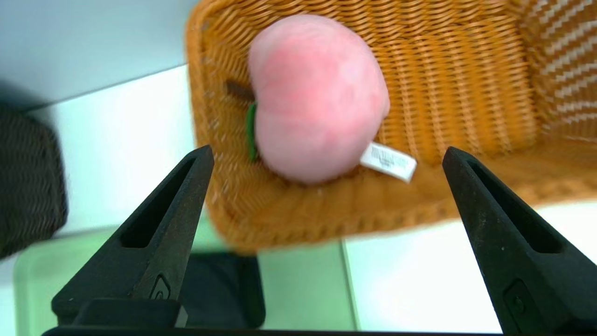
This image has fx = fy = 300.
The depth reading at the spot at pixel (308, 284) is 28.3 centimeters.
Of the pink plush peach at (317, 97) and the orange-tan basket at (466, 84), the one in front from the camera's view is the pink plush peach.
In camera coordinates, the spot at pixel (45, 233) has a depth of 32.4 centimeters.
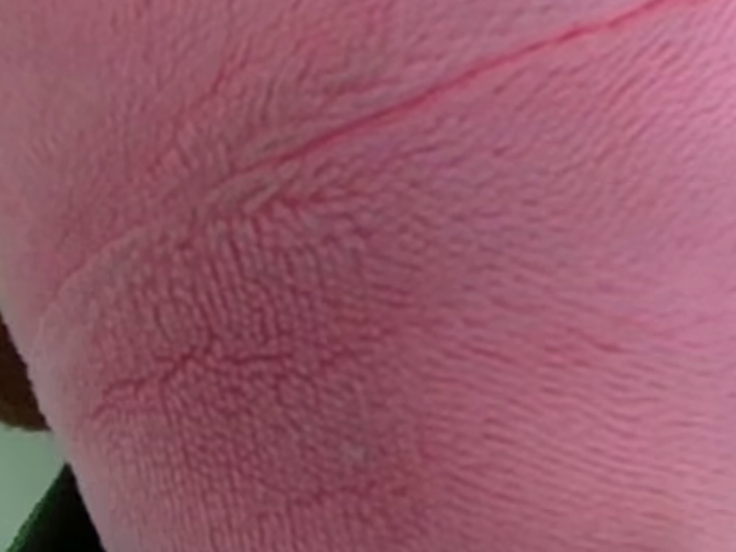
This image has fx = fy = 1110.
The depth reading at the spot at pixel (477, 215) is 6.6 centimeters.
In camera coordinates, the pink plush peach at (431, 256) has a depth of 6.6 centimeters.
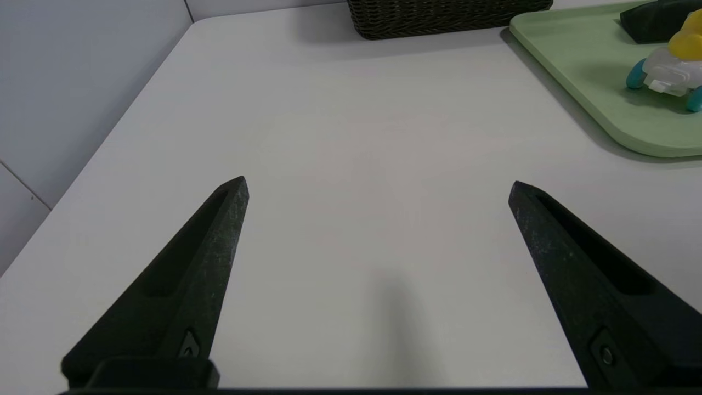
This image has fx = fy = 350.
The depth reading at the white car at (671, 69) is 26.9 centimeters.
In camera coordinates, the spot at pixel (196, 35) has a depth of 51.0 centimeters.
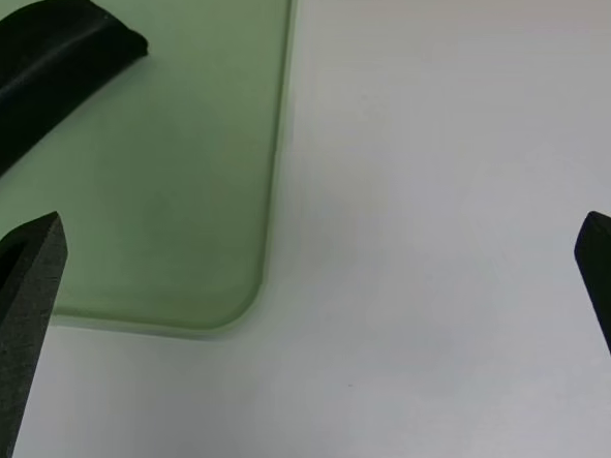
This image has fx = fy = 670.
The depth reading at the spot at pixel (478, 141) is 37.3 centimeters.
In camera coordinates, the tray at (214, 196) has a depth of 37.3 centimeters.
